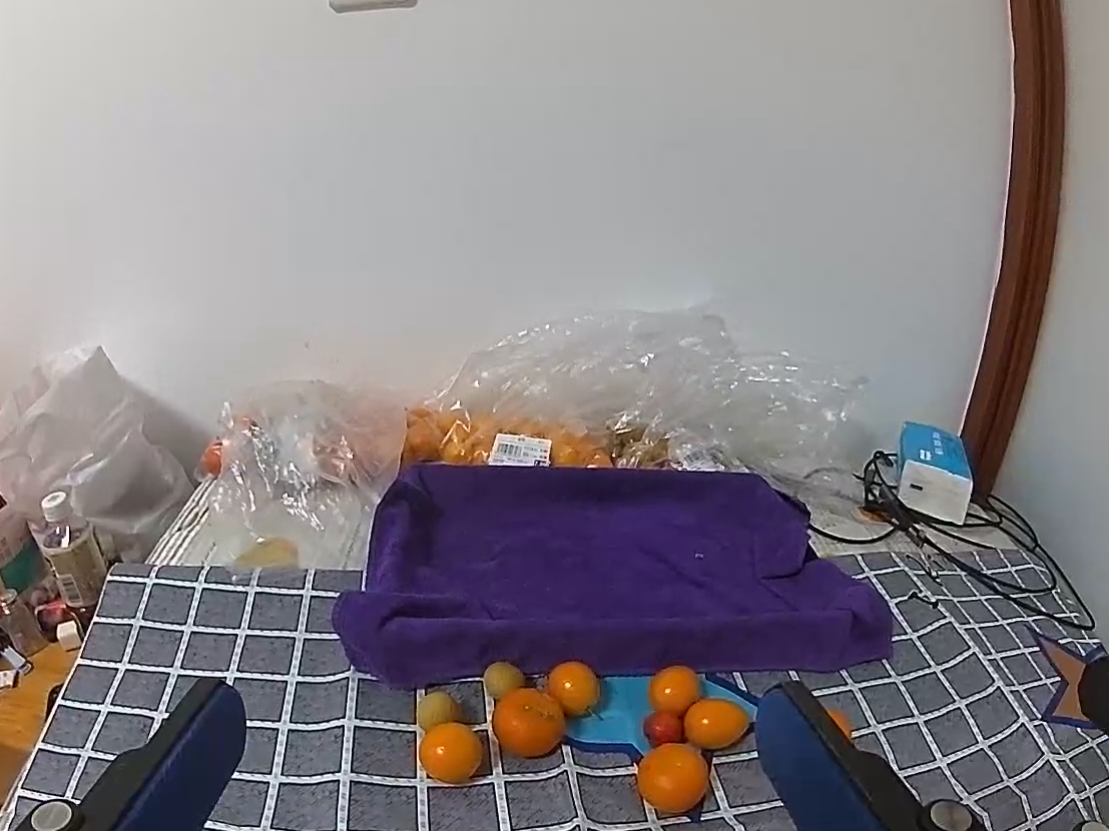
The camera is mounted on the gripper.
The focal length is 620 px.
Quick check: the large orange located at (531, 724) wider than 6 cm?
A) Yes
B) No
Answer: B) No
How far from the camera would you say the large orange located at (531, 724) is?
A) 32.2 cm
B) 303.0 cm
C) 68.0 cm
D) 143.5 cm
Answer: A) 32.2 cm
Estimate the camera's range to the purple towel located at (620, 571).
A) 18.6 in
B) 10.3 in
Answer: A) 18.6 in
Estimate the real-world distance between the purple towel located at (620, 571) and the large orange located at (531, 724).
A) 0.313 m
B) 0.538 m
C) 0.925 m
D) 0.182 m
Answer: D) 0.182 m
